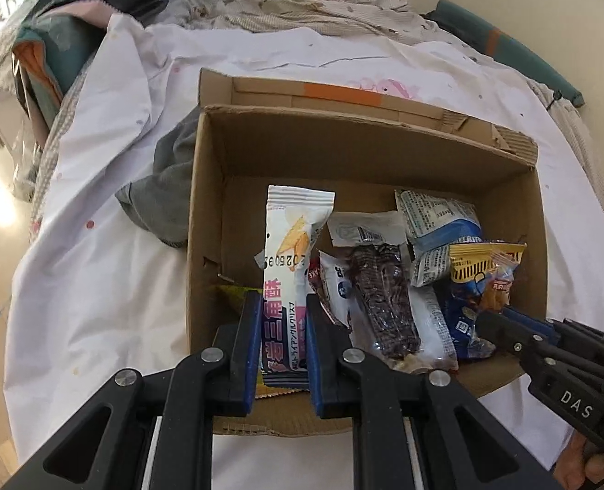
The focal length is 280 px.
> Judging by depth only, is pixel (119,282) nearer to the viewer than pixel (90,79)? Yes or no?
yes
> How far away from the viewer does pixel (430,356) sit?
17.2 centimeters
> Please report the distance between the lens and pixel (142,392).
6.2 centimeters
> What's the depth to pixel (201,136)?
13.8 centimeters
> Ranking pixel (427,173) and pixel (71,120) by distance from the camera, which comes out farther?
pixel (71,120)
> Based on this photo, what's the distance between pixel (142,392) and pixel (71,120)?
41.5 centimeters
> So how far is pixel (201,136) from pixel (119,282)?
17.8 centimeters
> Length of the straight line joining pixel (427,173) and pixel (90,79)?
46.4 centimeters
